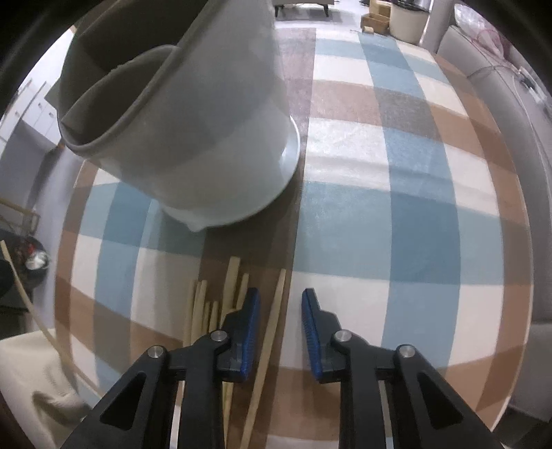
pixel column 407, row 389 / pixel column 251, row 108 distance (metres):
0.114
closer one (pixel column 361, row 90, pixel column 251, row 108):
pixel column 251, row 108
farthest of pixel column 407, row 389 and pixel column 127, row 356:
pixel column 127, row 356
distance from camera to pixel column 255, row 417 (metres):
0.110
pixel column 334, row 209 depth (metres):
0.136
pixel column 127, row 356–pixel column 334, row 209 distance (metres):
0.210
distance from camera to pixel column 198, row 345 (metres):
0.068
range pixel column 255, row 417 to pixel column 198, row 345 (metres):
0.095
